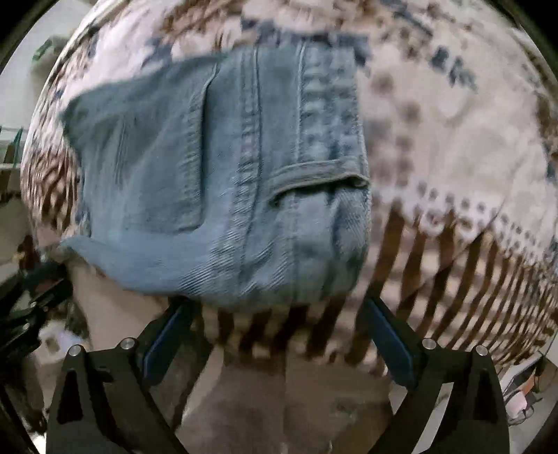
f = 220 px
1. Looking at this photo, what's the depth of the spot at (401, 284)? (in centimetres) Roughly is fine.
Roughly 12 cm.
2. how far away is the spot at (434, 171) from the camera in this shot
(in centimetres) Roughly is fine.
Roughly 11 cm.
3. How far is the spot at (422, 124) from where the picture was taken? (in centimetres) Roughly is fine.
Roughly 11 cm.
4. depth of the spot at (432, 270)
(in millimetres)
Roughly 117 mm.
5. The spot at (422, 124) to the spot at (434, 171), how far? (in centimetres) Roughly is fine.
Roughly 3 cm.
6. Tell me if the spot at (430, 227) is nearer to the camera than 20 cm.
Yes.
